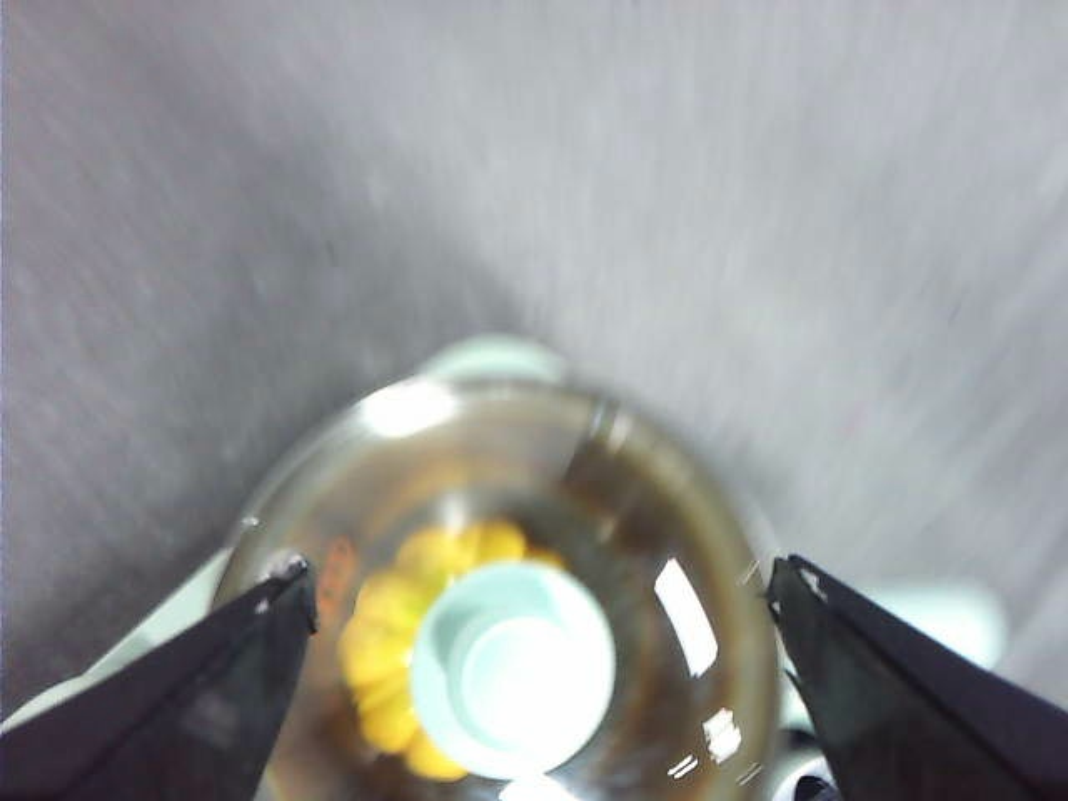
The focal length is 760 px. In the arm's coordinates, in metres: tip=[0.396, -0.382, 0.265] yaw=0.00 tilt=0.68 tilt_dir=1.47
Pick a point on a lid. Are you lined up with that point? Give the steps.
Lid: at (499, 583)
Where the gripper would land, going straight down: (534, 603)
Offset right in the image ≈ -0.008 m
Offset up in the image ≈ 0.006 m
Image right, in the arm's axes = (cos(yaw), sin(yaw)) = (cos(0.00), sin(0.00)) = (1.000, 0.000)
Image up, in the arm's axes = (-sin(yaw), cos(yaw)) = (0.000, 1.000)
Move = offset right · image right + offset up · image up = -0.008 · (1.000, 0.000) + 0.006 · (0.000, 1.000) = (-0.008, 0.006) m
Goal = tip + move = (0.396, -0.382) + (-0.008, 0.006) = (0.388, -0.376) m
Distance to move = √((-0.008)² + 0.006²) = 0.010 m
Lined up (within 0.02 m)? 0.010 < 0.02, so yes
